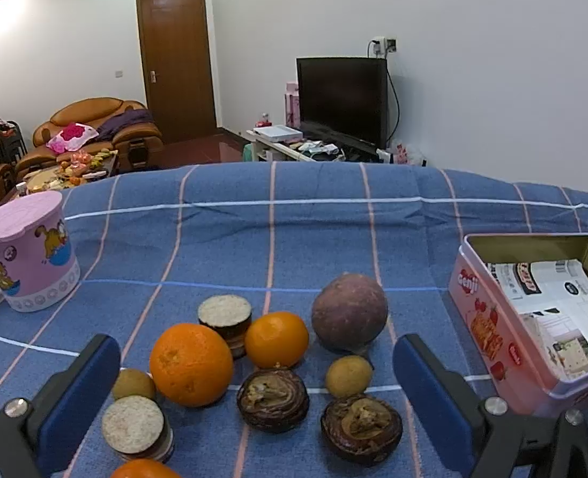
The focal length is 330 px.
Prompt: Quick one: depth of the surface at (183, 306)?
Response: 9 inches.

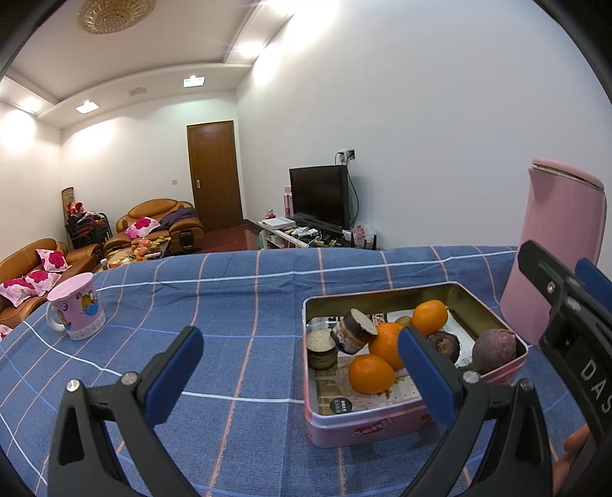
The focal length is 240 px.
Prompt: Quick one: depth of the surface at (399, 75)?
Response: 37 inches.

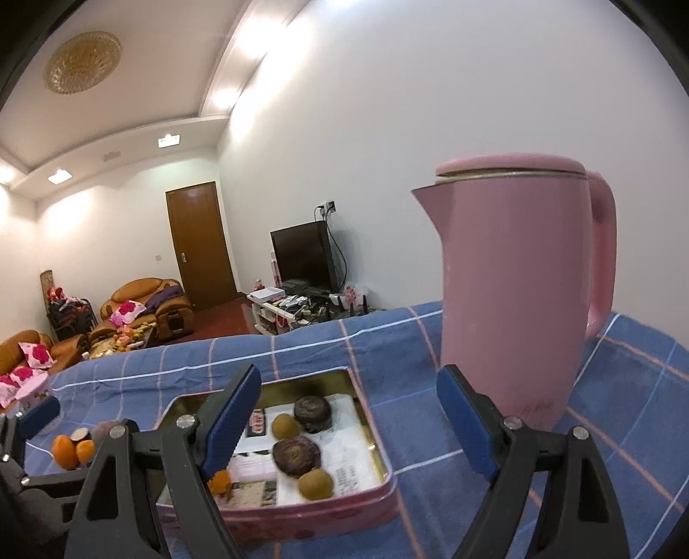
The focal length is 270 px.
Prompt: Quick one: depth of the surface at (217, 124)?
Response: 115 inches.

